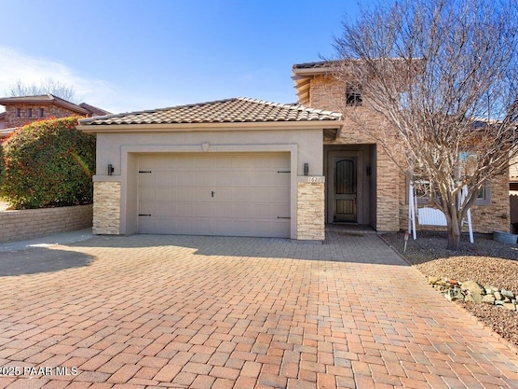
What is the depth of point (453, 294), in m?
4.180
